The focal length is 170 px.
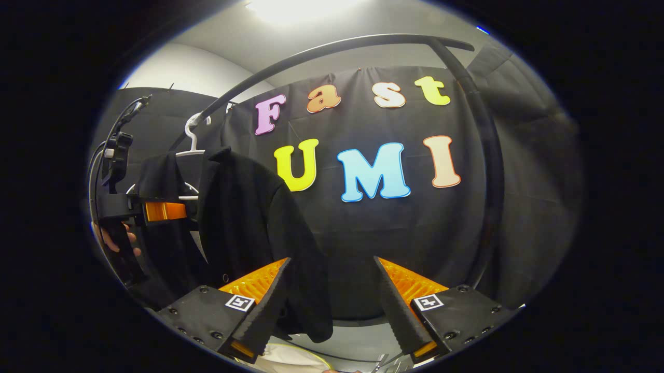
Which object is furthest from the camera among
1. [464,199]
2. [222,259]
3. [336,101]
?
[336,101]

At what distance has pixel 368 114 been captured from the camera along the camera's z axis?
31.36 inches

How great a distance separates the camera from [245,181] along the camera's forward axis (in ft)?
0.862

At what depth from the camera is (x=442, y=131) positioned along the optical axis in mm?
672

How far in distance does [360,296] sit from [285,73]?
136.18 inches

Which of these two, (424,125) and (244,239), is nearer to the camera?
(244,239)

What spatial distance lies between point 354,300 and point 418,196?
0.751 m

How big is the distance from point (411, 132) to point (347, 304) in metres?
1.155

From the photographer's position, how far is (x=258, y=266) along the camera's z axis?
264 millimetres

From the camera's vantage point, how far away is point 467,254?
0.614m

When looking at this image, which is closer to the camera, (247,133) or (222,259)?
(222,259)

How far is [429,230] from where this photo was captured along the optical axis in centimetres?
67.9

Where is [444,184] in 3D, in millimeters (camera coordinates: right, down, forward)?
(530, -35, 663)

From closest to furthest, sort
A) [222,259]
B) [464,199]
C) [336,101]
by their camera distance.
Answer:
[222,259], [464,199], [336,101]

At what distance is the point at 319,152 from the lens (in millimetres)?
861

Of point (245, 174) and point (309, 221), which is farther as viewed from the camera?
point (309, 221)

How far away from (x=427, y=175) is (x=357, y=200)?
0.365 meters

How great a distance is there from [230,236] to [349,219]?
0.608 metres

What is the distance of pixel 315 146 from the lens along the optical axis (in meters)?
0.870

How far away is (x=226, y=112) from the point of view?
1.127 m

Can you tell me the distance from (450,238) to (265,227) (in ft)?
2.715

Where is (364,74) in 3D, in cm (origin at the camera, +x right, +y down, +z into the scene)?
(20.0, -86.0, 81.6)

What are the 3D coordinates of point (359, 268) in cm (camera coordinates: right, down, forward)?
(13.0, 45.3, 76.0)
